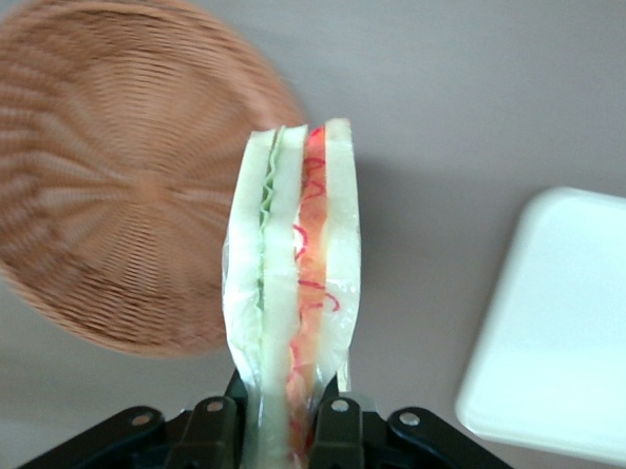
Comparing how far the basket at pixel x=96, y=204 and the surface at x=499, y=65 are from the camera, the farther is the basket at pixel x=96, y=204.
Along the camera's viewing axis, the surface at x=164, y=31 is 29.7 centimeters out.
In this image, the depth of the sandwich at pixel x=293, y=298 is roughly 12.8 centimeters.
In camera coordinates, the tray at pixel x=570, y=330 has a depth of 38.4 centimeters.
In terms of distance to the camera, between the surface at x=186, y=163 and the surface at x=279, y=300 the larger belongs to the surface at x=186, y=163.
Of the surface at x=30, y=51 and the surface at x=501, y=318, the one sitting further away is the surface at x=501, y=318.
